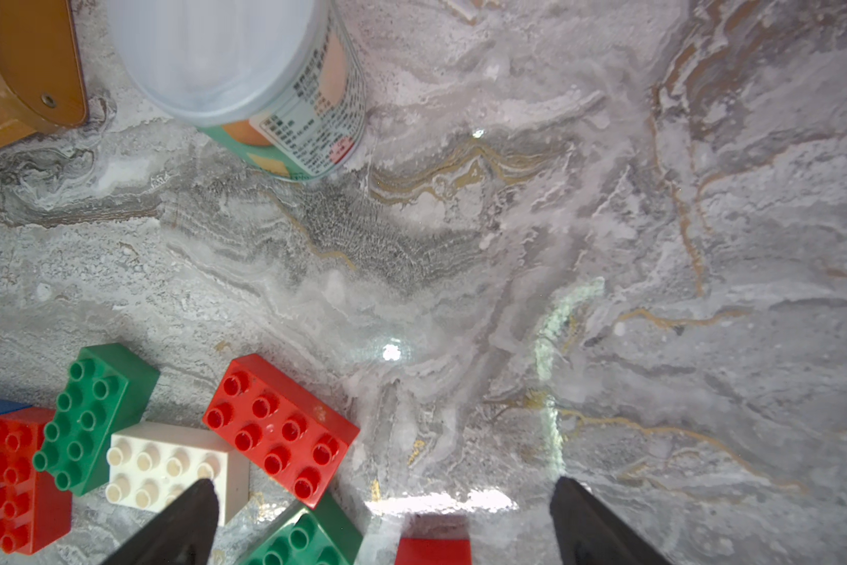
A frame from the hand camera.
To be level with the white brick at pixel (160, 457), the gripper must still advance 0.052 m.
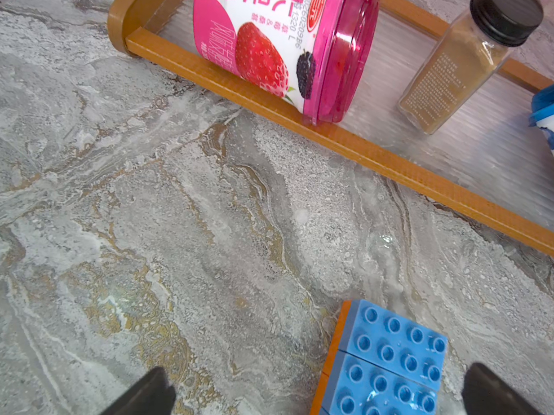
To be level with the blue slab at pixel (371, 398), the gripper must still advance 0.048 m.
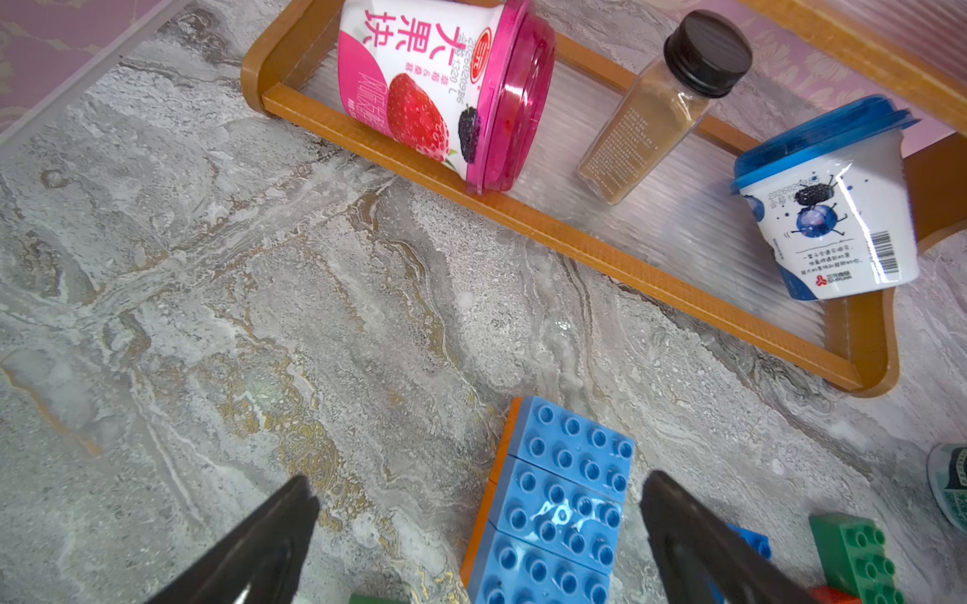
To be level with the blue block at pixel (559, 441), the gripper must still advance 0.067 m.
